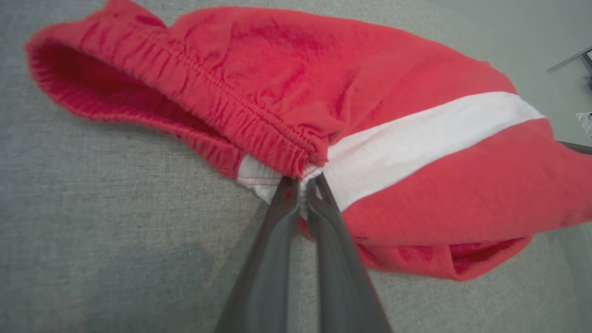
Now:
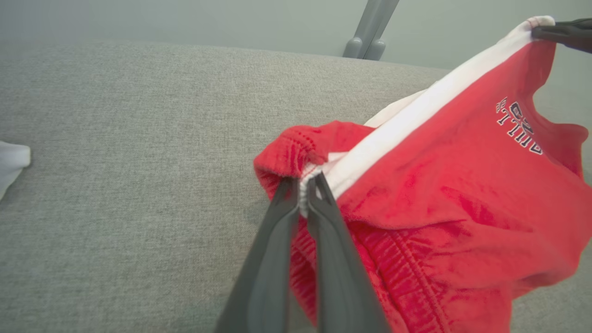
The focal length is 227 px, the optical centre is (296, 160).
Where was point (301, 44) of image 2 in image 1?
out of view
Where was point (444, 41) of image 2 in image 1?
out of view
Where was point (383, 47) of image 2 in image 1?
out of view
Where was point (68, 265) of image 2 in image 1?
out of view
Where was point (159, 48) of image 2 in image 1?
out of view
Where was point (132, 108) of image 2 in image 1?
out of view
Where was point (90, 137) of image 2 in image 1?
out of view
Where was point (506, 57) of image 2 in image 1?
out of view
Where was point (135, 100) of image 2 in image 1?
out of view
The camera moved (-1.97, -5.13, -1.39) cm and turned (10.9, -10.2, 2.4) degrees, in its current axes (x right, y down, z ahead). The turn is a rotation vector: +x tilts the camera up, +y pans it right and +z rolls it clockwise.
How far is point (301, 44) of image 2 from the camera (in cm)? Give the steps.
Match in image 1: out of view, so can't triangulate
Estimated depth ≈ 55.9 cm
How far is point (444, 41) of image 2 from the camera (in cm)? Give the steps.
Match in image 1: out of view, so can't triangulate
Estimated depth ≈ 61.2 cm
